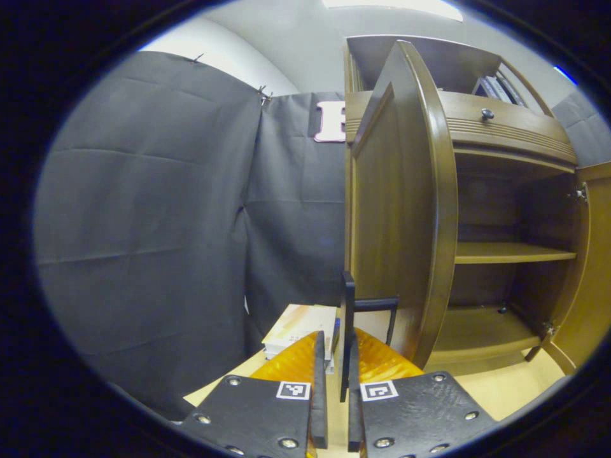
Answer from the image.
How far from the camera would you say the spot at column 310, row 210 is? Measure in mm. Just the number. 1010
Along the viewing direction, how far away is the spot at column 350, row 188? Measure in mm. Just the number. 380
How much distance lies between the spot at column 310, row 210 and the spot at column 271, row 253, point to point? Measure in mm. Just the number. 320
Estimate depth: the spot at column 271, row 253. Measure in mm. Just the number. 1043
